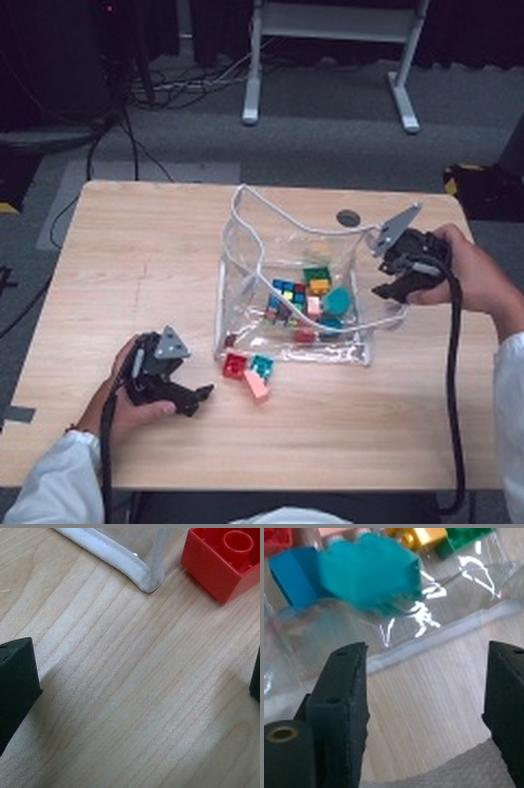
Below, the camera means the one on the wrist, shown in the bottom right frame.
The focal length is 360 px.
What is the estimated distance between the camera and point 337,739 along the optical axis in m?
0.072

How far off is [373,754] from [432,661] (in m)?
0.070

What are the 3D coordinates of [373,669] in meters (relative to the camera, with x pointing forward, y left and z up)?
(0.228, 0.012, -0.007)

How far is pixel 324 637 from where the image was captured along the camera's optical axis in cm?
22.2

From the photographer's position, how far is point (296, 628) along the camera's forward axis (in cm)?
21.8

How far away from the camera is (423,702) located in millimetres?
237

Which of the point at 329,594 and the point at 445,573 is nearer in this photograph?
the point at 329,594

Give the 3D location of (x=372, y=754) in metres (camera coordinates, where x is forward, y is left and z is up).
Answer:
(0.229, 0.013, -0.060)

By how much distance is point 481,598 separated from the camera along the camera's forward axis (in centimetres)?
24.7

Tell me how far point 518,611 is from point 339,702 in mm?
206

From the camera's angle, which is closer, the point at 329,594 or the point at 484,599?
the point at 329,594

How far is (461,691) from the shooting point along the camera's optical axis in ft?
0.799

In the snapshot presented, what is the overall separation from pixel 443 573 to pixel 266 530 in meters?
0.114

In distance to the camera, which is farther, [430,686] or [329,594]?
[430,686]

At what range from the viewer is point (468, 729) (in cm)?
24.4

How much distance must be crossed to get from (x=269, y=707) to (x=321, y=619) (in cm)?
6.0

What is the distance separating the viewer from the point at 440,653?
9.46 inches

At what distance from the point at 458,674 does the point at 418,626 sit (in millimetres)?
43

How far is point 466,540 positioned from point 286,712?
0.152 m

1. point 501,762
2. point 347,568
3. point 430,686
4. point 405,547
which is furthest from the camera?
point 430,686

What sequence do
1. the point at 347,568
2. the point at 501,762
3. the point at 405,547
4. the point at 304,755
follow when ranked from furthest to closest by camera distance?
the point at 405,547 > the point at 347,568 > the point at 501,762 > the point at 304,755

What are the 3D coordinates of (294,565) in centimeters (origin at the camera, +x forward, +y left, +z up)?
(18.9, 5.2, 4.9)

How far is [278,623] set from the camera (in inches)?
8.48
